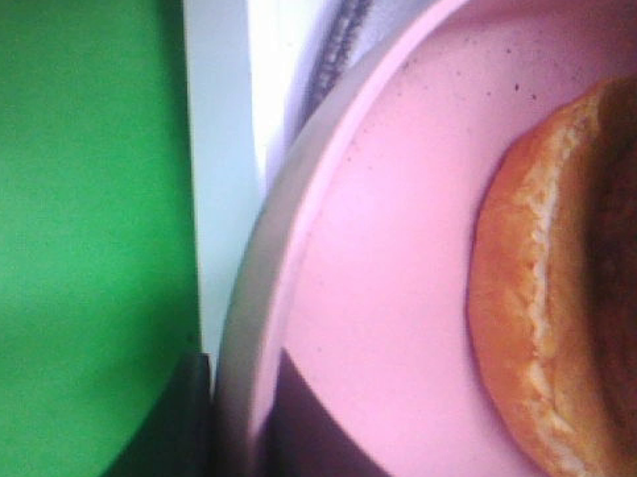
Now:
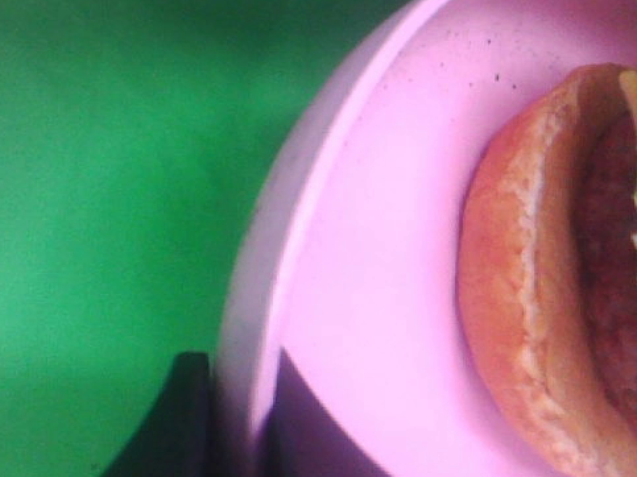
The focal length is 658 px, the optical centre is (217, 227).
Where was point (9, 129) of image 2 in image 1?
out of view
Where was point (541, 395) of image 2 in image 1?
moved
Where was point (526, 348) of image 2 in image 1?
moved
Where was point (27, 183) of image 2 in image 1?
out of view
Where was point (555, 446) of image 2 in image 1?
moved
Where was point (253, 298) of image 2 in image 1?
moved
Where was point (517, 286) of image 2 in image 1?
moved
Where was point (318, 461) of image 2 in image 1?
on the gripper
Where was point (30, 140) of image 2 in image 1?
out of view
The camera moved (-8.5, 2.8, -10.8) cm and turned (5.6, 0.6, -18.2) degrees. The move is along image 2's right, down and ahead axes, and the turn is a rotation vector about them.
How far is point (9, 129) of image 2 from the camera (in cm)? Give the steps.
In image 1: out of view, so can't triangulate
Depth by eye: about 20.2 cm
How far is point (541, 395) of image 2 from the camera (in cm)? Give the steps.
In image 1: it moved, so can't triangulate
Depth by eye: about 14.9 cm
